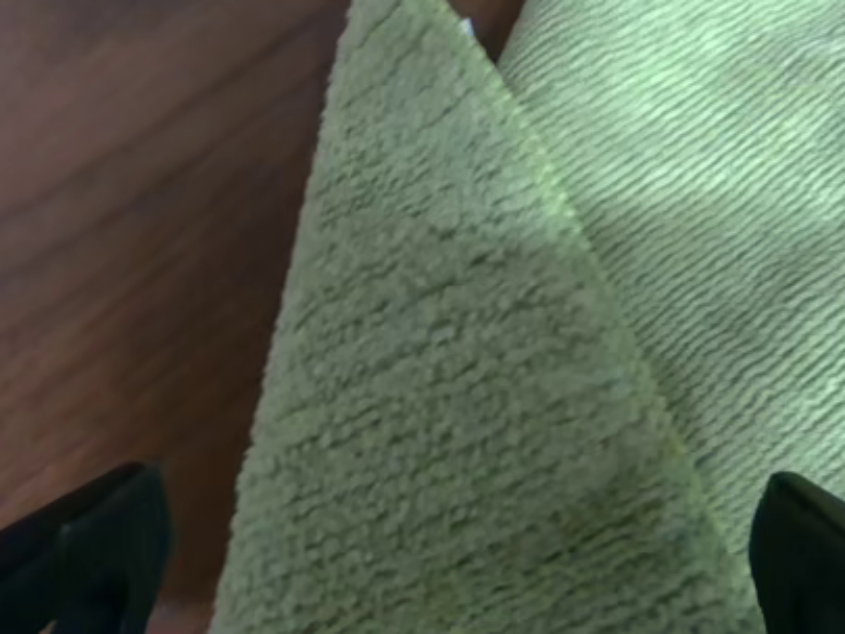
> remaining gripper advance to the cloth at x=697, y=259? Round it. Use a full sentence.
The gripper's remaining advance to be level with the cloth at x=697, y=259 is 4 centimetres.
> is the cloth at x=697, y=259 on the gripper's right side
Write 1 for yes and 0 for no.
1
